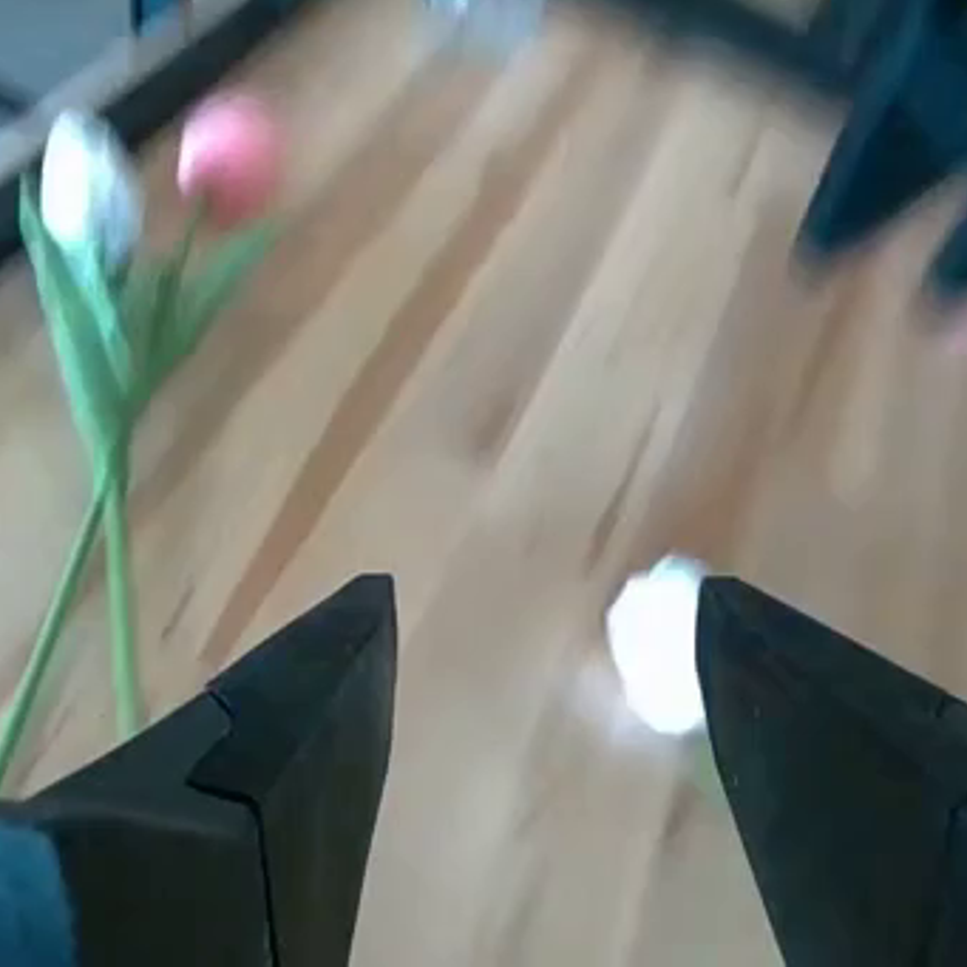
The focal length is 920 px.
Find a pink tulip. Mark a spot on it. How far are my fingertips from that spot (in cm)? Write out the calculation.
Where the fingertips would meet: at (559, 625), depth ≈ 11.0 cm
Pink tulip: at (225, 146), depth ≈ 34.7 cm
Forward = object depth - fingertip depth = 34.7 - 11.0 = 23.7 cm
Right of the fingertips ≈ -10.4 cm
Down from the fingertips ≈ -14.0 cm
Straight-line distance = √(forward² + right² + down²) = √(23.7² + (-10.4)² + (-14.0)²) = 29.4 cm
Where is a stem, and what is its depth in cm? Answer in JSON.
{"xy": [92, 511], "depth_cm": 28.0}
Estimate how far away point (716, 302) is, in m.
0.408
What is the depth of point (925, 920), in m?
0.062
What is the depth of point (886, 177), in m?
0.226
